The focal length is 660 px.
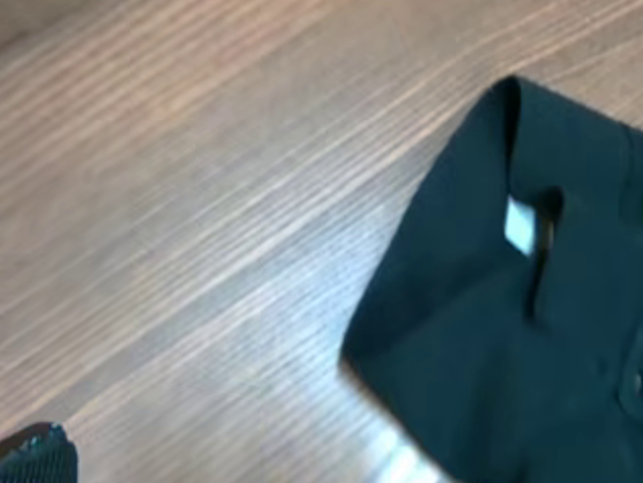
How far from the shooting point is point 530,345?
0.900 ft

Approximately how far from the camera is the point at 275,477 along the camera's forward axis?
271mm

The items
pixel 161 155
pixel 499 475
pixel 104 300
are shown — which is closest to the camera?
pixel 499 475

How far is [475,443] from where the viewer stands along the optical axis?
267 millimetres

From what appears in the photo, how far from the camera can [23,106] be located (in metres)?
0.326

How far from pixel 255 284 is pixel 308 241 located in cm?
3.0

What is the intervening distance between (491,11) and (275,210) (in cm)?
15.5

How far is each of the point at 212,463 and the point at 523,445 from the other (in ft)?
0.415

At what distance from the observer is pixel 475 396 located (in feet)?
0.887

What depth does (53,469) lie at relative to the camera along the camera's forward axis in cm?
9.4

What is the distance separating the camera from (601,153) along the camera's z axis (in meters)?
0.292

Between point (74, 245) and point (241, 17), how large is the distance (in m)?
0.138

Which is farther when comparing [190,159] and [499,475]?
[190,159]

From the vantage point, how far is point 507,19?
33.4cm

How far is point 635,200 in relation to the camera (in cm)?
29.5

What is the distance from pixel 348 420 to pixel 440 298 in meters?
0.064

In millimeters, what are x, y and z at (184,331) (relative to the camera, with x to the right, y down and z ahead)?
(-58, 38, 290)

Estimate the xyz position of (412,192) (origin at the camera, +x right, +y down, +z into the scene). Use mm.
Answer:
(43, -23, 307)

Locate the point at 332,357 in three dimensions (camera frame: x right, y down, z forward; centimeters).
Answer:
(0.5, 4.9, 28.4)

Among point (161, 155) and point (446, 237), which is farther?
point (161, 155)

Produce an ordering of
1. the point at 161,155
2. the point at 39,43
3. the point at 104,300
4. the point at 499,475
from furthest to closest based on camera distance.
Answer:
the point at 39,43 → the point at 161,155 → the point at 104,300 → the point at 499,475

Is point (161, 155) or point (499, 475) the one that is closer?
point (499, 475)
